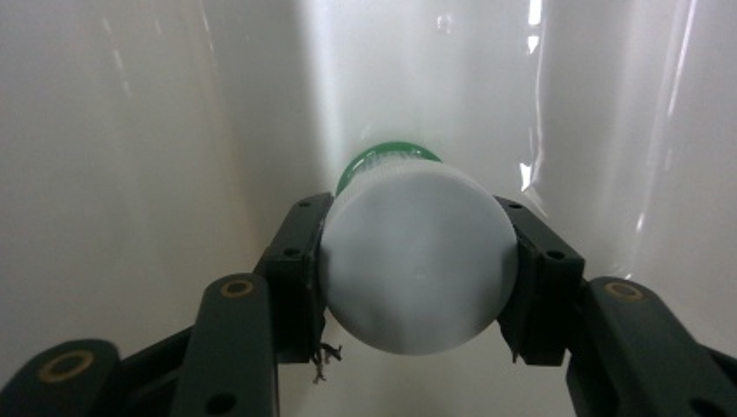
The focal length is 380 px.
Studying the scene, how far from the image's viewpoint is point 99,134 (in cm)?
13.3

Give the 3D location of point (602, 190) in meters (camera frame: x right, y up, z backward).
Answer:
(0.089, 0.007, -0.143)

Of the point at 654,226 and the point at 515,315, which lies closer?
the point at 515,315

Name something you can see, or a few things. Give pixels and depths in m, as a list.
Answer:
- white bottle (418,264): 0.078 m

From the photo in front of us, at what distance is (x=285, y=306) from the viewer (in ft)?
0.25

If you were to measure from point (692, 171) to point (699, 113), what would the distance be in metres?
0.02

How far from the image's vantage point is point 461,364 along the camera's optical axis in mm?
175

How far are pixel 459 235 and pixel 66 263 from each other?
0.16 m

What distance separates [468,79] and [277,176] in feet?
0.25

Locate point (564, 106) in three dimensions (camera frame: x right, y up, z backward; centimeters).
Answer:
(6.8, 3.5, -13.0)

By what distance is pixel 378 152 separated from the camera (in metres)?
0.14

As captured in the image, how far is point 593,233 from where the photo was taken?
0.492ft

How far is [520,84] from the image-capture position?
5.00 inches

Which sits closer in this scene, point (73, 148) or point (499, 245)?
point (499, 245)

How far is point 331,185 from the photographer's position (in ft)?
0.46

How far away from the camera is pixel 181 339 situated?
0.225 ft

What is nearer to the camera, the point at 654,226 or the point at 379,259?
the point at 379,259

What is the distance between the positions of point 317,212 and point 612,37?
0.365 ft
